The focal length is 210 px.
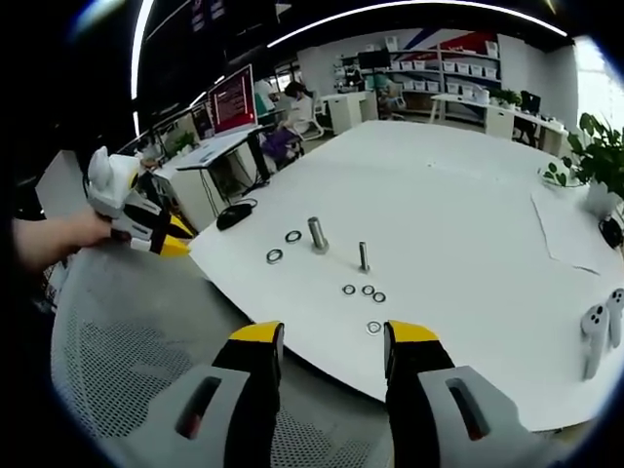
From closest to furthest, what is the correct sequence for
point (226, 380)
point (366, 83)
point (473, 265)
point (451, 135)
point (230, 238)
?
1. point (226, 380)
2. point (473, 265)
3. point (230, 238)
4. point (451, 135)
5. point (366, 83)

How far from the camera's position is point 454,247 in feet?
1.01

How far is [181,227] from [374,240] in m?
0.33

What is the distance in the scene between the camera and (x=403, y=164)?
1.887 ft

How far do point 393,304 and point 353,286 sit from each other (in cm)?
6.8

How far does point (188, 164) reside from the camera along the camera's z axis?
0.60 metres

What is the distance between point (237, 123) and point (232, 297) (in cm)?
66.2

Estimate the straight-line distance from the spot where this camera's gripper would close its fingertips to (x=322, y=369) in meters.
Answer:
0.14

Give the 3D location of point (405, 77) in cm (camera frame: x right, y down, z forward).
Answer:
(206.8, -406.4, 394.6)

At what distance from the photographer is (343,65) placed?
3913mm

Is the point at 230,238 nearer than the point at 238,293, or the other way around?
the point at 238,293

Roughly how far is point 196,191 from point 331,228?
1933mm

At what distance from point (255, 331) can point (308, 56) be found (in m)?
6.01

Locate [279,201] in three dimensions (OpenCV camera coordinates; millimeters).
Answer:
(-127, -87, 550)

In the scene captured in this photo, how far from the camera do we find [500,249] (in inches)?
10.80

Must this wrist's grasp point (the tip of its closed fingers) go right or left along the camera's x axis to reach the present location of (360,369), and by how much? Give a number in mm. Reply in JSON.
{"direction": "right", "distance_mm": 30}

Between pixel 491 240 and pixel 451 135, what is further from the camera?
pixel 451 135

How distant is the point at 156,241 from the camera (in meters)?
0.21

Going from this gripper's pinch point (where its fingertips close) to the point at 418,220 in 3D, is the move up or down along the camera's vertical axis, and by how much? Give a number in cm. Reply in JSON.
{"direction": "up", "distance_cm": 8.0}

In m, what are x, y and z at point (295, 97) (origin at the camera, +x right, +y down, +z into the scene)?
(-0.380, -1.722, 2.200)

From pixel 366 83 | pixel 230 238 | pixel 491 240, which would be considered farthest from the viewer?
pixel 366 83

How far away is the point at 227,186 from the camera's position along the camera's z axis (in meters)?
2.27

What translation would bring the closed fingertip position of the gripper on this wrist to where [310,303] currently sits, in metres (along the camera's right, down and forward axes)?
(-0.034, 0.050, 0.168)

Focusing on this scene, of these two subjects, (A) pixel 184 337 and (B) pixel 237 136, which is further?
(B) pixel 237 136

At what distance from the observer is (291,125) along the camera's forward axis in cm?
244.0

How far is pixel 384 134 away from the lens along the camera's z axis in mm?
838

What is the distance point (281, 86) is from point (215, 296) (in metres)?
5.45
